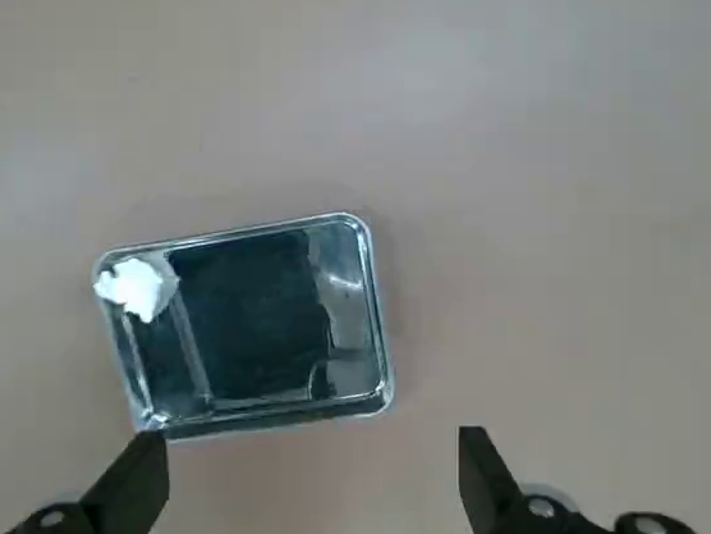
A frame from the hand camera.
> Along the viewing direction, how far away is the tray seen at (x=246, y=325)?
48.1 centimeters, roughly.
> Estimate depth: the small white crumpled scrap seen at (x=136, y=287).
It's about 47.2 centimeters away.
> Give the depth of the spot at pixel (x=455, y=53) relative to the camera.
The spot at pixel (x=455, y=53) sits about 42.7 centimeters away.
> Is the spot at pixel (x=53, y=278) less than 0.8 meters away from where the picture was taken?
yes
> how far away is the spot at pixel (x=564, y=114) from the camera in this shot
The camera is 43.8 centimeters from the spot at pixel (x=564, y=114).
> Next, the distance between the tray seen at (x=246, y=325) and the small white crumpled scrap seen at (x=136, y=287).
Roughly 11.2 centimeters.
